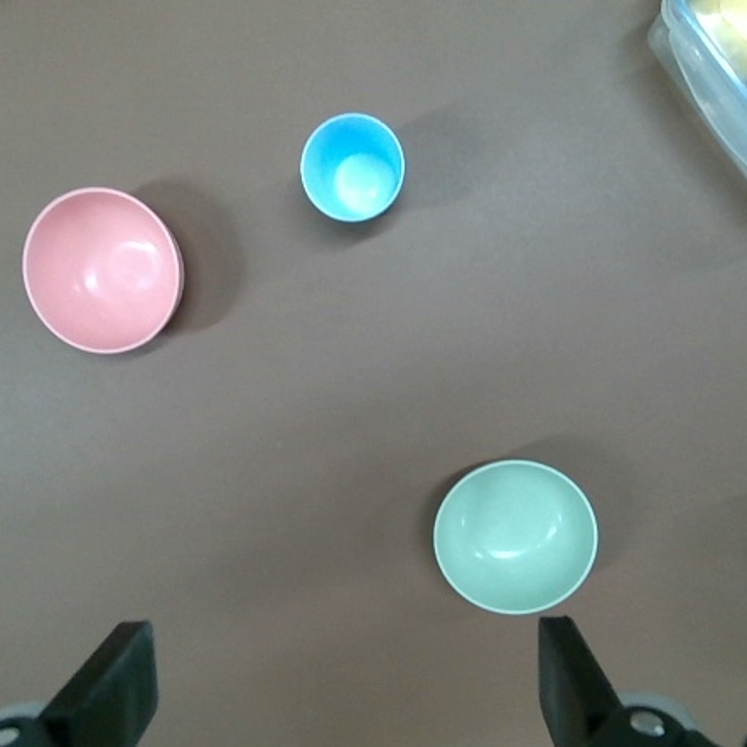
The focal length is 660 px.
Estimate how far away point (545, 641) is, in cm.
14.0
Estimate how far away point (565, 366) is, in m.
0.568
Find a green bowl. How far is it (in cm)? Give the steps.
Pixel: (516, 525)
Edge pixels: (434, 537), (597, 537)
Size in pixels = 597 - 434 = 163 px
Physical size ~ 13.7 cm
Depth = focal length * physical size / size in pixels = 660 * 13.7 / 163 = 55.5 cm
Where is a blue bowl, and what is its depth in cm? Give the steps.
Pixel: (351, 157)
Edge pixels: (352, 113), (352, 221)
Size in pixels = 221 - 113 = 108 px
Physical size ~ 8.8 cm
Depth = focal length * physical size / size in pixels = 660 * 8.8 / 108 = 53.8 cm
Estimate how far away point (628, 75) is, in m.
0.526
